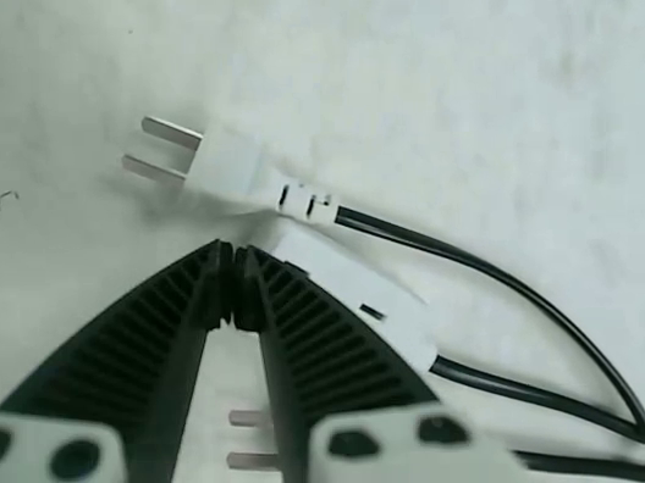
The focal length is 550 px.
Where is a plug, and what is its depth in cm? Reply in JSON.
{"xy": [233, 172], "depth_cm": 13.8}
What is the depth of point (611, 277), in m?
0.159
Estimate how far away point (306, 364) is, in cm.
9.1
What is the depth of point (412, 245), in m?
0.153
